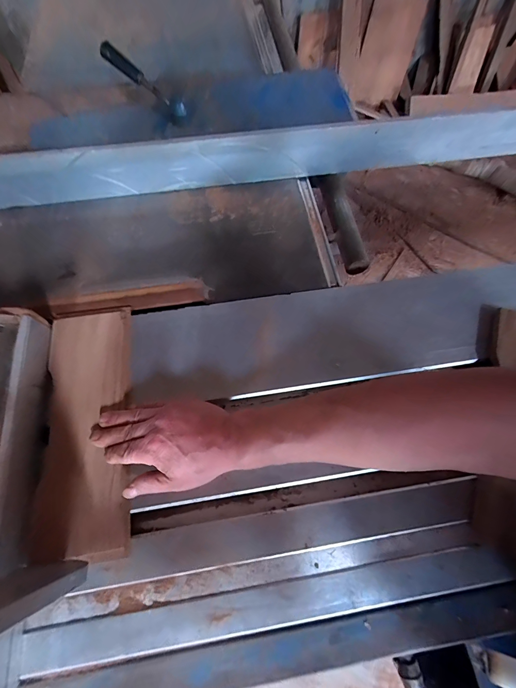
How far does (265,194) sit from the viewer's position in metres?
0.505

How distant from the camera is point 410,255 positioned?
1.515 m

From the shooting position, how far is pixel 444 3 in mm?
1214

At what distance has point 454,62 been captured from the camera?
1349 millimetres

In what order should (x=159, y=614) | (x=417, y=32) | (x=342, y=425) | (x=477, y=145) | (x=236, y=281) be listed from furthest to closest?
(x=417, y=32) → (x=477, y=145) → (x=236, y=281) → (x=159, y=614) → (x=342, y=425)

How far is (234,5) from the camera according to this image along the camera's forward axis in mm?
695

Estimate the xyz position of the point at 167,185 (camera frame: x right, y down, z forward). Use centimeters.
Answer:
(-15.0, -26.3, 49.9)

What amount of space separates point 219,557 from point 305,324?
29.1cm

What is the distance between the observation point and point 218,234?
1.571 feet

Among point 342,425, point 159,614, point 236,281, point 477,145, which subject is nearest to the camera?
point 342,425

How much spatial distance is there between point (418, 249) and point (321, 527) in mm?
1599

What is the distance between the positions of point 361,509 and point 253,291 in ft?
1.011

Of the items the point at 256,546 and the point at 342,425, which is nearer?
the point at 342,425

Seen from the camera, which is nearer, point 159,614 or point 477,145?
point 159,614

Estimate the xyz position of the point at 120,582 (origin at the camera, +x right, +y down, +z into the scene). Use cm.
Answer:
(-14.1, 24.5, 30.8)

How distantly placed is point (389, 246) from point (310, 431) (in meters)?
1.569

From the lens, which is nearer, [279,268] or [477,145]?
[279,268]

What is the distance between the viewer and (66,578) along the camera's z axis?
24.0 centimetres

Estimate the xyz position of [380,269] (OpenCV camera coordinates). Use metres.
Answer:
(0.620, -0.378, 1.517)

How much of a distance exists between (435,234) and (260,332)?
1.605 metres

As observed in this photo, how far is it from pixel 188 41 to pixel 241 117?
1.028 ft

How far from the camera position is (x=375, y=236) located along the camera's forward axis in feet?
5.191

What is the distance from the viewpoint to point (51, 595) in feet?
0.722
